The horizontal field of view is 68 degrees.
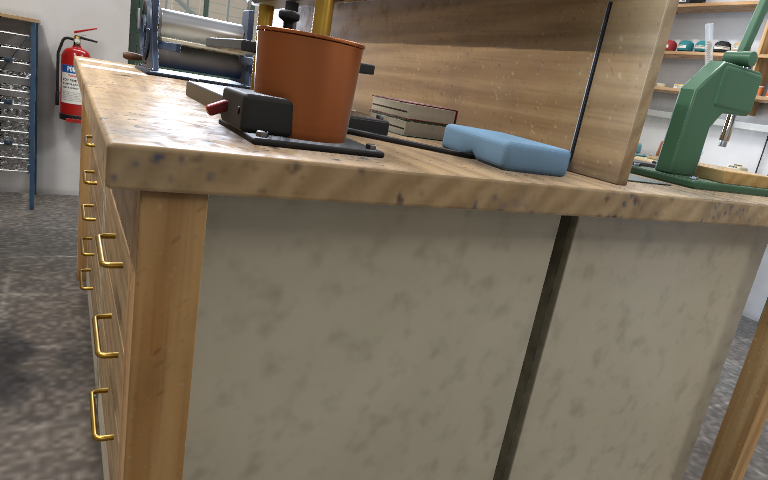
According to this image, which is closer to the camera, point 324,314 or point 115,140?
point 115,140

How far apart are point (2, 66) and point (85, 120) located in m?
1.43

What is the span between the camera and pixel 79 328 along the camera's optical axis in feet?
6.08

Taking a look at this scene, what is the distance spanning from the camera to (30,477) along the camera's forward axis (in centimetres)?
120.9

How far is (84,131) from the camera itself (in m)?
2.06

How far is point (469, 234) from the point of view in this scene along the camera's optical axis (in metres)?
0.84

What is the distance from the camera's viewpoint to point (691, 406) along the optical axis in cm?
132.9

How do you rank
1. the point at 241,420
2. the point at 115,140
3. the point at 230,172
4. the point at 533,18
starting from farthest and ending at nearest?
1. the point at 533,18
2. the point at 241,420
3. the point at 230,172
4. the point at 115,140

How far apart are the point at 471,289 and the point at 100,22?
311.4 cm

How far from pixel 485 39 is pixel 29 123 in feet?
9.62

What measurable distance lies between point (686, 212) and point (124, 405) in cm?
81.0

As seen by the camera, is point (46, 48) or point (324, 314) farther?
point (46, 48)

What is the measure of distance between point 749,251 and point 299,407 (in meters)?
1.04

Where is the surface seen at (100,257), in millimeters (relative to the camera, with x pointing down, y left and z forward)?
(29, 470, 939)

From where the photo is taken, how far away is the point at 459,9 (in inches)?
46.86

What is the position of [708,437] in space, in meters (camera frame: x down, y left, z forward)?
(0.653, -1.072, 1.872)

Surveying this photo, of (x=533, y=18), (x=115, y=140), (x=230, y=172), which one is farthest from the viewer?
(x=533, y=18)

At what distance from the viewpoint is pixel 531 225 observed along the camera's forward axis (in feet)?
2.95

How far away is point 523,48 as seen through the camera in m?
1.02

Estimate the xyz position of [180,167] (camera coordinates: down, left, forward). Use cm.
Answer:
(-6.3, 17.8, 49.5)

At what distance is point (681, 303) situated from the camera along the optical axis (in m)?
1.17

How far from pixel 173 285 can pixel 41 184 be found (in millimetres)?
3252
